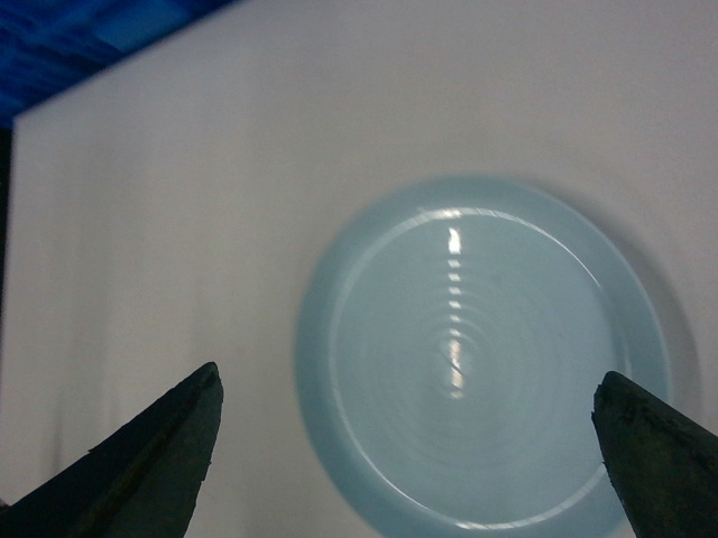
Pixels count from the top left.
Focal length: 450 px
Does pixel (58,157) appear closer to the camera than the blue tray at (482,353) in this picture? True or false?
false
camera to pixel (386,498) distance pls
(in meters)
~0.238 m
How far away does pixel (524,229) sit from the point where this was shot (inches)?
~8.4 in
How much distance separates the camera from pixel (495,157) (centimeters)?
~22.5 cm
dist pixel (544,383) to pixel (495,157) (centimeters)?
~11.2 cm
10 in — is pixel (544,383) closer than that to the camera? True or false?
true
